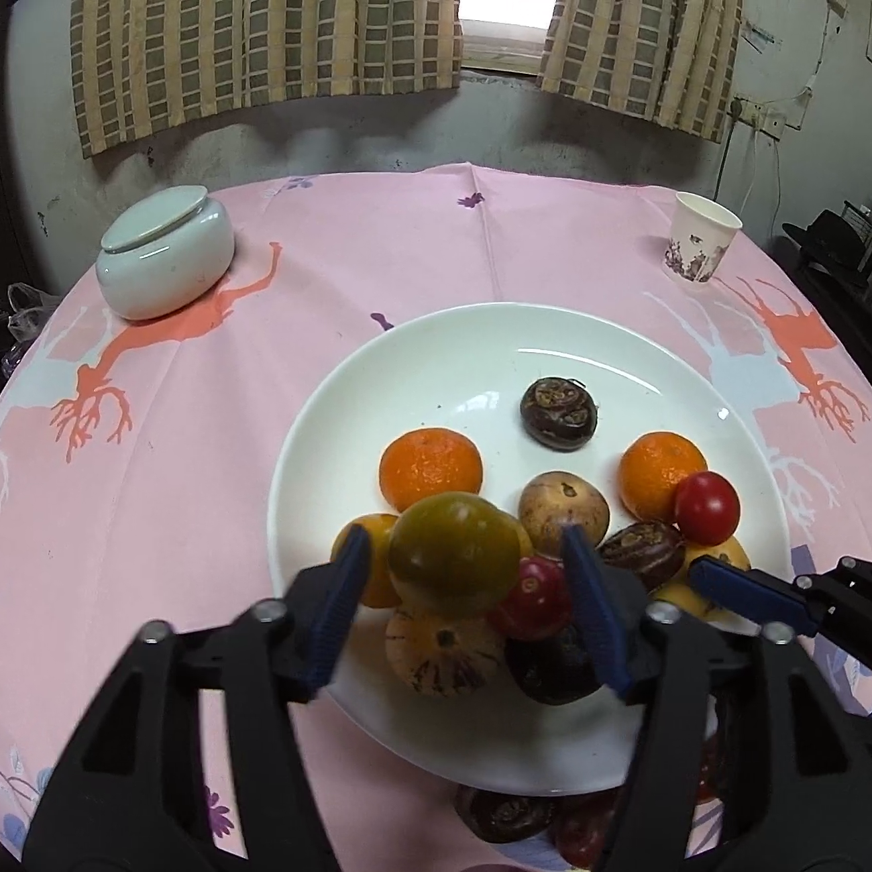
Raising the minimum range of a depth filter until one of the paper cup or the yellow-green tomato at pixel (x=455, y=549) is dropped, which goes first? the yellow-green tomato
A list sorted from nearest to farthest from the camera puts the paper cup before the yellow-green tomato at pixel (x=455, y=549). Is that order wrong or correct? wrong
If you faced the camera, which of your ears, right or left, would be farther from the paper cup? right
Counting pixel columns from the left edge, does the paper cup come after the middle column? yes
